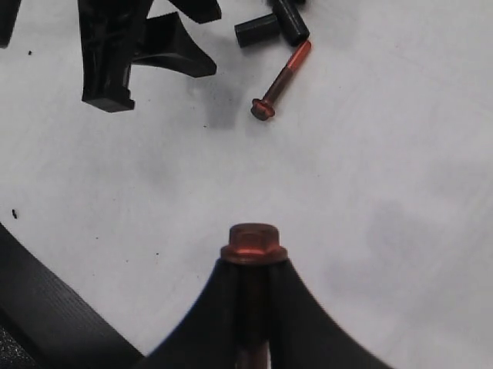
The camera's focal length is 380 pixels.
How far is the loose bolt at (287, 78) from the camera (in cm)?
32.4
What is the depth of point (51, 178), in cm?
30.9
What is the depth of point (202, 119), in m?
0.309
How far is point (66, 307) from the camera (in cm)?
28.9
